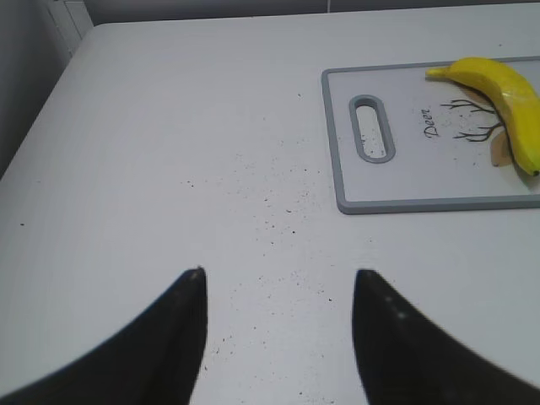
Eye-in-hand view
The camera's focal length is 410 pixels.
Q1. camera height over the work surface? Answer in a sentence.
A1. The camera is 332 mm above the work surface.

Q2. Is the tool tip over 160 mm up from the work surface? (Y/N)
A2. Y.

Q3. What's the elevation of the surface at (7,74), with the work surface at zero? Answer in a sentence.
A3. Relative to the work surface, the height of the surface at (7,74) is 23 mm.

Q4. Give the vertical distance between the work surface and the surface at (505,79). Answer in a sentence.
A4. Measured up from the work surface, the surface at (505,79) is at 38 mm.

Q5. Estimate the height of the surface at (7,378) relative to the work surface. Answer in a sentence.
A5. The surface at (7,378) is 0 mm above the work surface.

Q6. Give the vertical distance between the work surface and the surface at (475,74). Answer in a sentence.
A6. Measured up from the work surface, the surface at (475,74) is at 30 mm.

